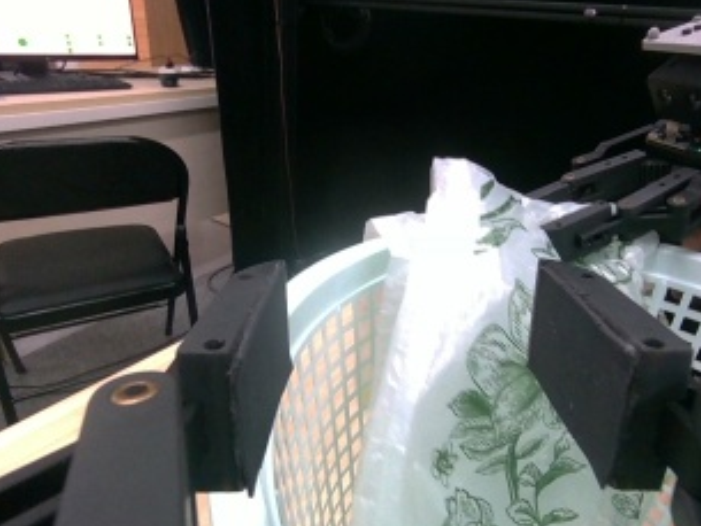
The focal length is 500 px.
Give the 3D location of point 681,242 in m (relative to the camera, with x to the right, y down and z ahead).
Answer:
(0.168, -0.011, 0.247)

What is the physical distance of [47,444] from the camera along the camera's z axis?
0.44 m

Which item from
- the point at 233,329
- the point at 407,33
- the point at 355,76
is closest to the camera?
the point at 233,329

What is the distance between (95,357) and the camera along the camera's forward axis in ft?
5.14

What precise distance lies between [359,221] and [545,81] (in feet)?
2.52

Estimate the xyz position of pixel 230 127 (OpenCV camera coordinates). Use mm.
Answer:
(-360, -410, 1521)

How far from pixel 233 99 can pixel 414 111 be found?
543 mm

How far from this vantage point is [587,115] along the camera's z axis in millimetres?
1196

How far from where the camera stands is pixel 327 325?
208mm

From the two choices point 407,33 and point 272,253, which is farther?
point 272,253

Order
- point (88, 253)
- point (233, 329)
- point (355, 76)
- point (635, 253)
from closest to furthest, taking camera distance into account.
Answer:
1. point (233, 329)
2. point (635, 253)
3. point (88, 253)
4. point (355, 76)

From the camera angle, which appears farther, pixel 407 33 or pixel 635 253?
pixel 407 33

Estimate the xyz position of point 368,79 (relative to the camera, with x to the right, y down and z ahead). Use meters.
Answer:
(0.058, -0.576, 1.563)

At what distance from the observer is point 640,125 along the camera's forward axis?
1.13 meters

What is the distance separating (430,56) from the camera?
1.41 meters

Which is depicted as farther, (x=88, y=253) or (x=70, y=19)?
(x=70, y=19)

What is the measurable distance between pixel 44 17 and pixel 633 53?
165.9 centimetres

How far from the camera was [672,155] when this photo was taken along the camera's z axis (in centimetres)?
27.4

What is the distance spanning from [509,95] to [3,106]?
1.31 metres

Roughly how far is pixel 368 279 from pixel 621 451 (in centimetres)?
15.9

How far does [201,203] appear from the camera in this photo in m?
1.94

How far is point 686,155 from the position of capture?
10.43 inches

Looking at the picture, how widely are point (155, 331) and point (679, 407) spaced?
5.883 ft
